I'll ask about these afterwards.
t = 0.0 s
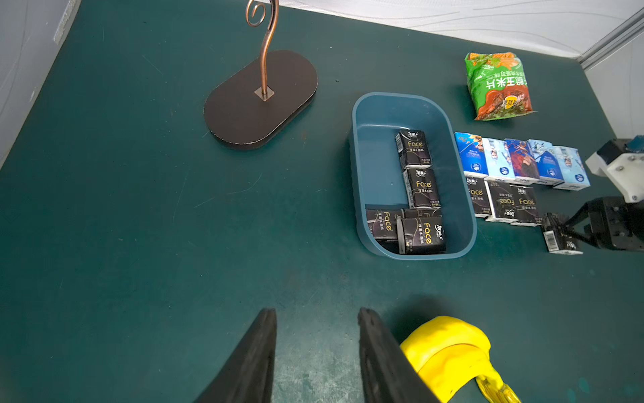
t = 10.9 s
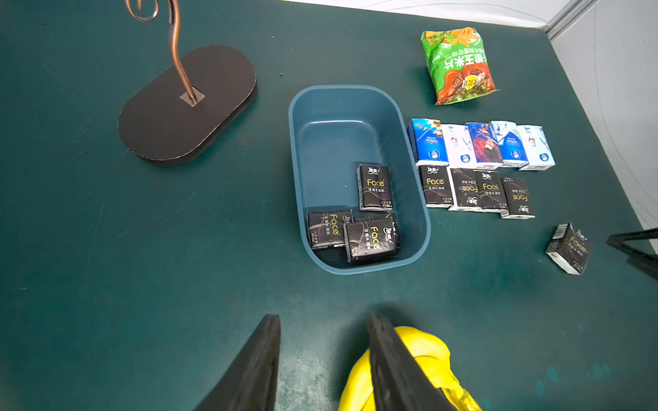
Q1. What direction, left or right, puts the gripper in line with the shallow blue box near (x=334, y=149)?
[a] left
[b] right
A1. [b] right

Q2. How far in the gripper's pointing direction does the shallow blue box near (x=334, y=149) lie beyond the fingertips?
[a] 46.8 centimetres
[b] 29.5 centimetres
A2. [b] 29.5 centimetres

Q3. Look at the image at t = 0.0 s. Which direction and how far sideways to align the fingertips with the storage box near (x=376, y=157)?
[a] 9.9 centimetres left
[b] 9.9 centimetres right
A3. [b] 9.9 centimetres right

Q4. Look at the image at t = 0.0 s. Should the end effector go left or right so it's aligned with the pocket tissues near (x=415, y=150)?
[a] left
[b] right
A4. [b] right

